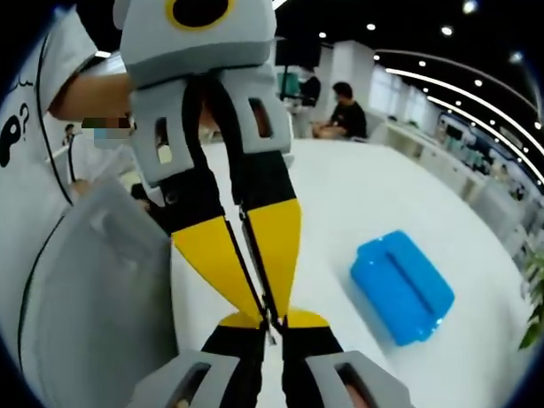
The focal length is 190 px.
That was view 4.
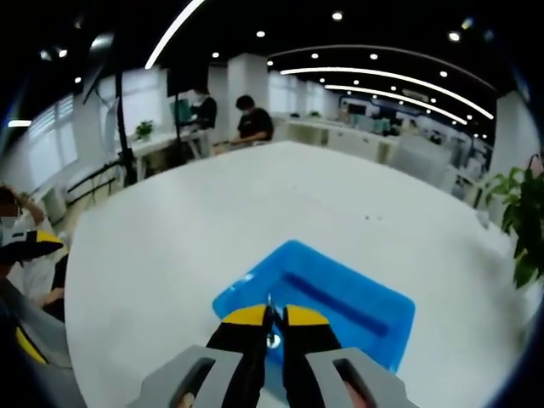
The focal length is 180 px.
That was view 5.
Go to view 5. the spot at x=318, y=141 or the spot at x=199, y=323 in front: the spot at x=199, y=323
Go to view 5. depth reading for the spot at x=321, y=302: 19 cm
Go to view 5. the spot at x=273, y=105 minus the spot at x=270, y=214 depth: 406 cm
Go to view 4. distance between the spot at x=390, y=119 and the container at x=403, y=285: 572 cm
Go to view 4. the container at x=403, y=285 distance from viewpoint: 24 cm
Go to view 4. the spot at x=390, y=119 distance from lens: 422 cm
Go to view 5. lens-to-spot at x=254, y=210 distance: 38 cm
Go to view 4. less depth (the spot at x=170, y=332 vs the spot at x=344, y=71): the spot at x=170, y=332
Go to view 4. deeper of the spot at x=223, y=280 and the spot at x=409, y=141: the spot at x=409, y=141
